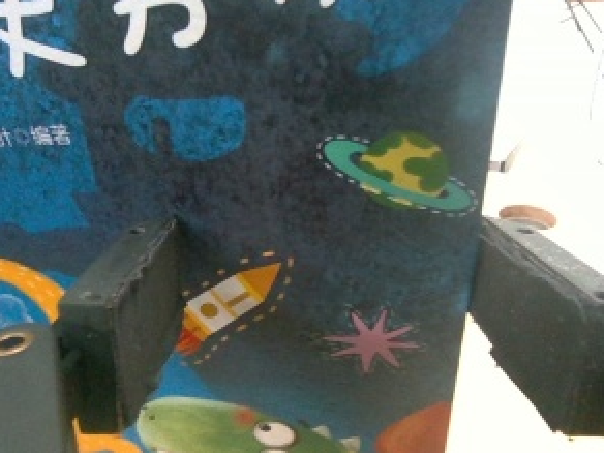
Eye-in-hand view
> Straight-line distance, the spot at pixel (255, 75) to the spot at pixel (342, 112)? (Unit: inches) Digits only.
0.7
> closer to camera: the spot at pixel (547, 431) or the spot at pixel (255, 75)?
spot at pixel (255, 75)
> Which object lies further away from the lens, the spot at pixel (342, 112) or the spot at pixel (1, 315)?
spot at pixel (1, 315)
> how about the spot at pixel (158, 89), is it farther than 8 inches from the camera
no
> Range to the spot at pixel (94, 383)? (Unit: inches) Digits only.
2.6
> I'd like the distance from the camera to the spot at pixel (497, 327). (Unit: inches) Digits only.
3.4
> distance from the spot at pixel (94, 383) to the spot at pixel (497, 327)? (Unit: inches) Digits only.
2.8
